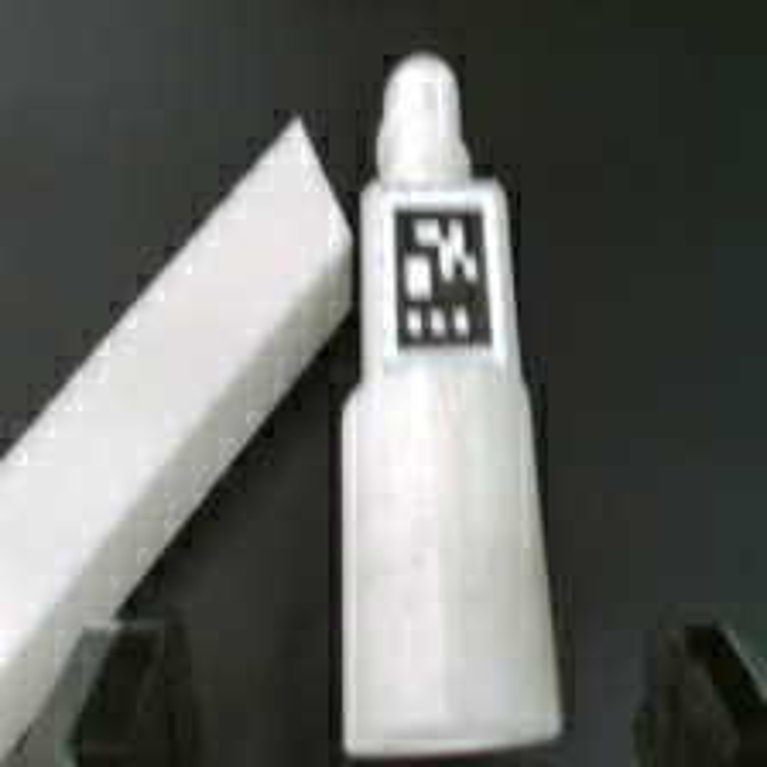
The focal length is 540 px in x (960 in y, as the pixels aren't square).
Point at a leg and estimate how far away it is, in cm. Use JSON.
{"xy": [446, 446], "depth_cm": 10.3}
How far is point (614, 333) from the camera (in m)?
0.153
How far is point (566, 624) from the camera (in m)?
0.141
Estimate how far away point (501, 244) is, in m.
0.118
